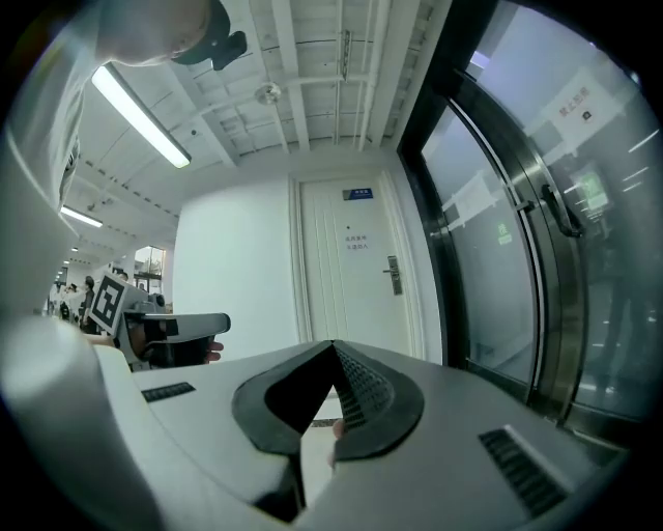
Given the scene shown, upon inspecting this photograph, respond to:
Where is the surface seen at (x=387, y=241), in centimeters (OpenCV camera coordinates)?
(49.1, -20.5, 134.5)

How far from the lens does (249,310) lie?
120.4 centimetres

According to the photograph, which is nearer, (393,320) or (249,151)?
(393,320)

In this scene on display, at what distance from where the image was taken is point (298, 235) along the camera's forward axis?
1.325 metres

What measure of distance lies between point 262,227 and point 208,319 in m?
1.328

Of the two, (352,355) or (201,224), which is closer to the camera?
(352,355)

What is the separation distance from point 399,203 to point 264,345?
1736mm

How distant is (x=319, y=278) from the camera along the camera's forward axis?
1.297 m

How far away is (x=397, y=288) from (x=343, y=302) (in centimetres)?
47.5

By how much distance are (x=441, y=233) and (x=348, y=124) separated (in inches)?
58.10

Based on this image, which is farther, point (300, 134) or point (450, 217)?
point (300, 134)

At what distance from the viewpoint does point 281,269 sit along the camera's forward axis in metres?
1.263

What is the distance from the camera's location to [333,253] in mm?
1330

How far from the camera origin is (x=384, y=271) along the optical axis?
1.302m

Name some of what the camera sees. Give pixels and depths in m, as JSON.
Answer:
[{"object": "lock", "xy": [392, 275], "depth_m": 1.290}]

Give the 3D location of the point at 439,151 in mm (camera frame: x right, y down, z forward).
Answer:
(915, -962, 1014)

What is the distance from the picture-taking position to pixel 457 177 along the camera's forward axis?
90.9 centimetres

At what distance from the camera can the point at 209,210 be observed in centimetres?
136.5
